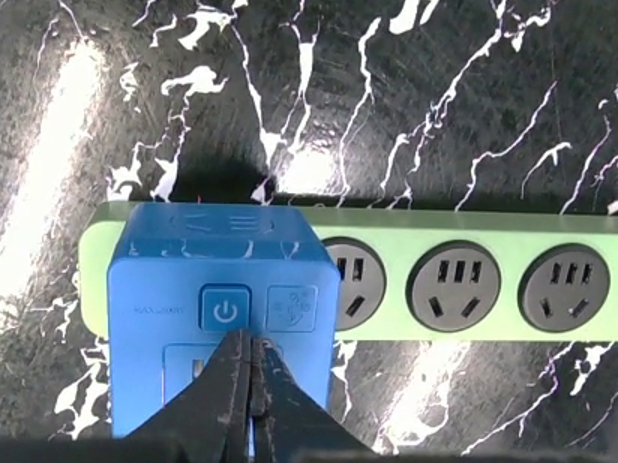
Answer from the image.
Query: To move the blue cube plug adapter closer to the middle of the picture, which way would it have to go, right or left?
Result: right
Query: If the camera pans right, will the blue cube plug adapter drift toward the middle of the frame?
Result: no
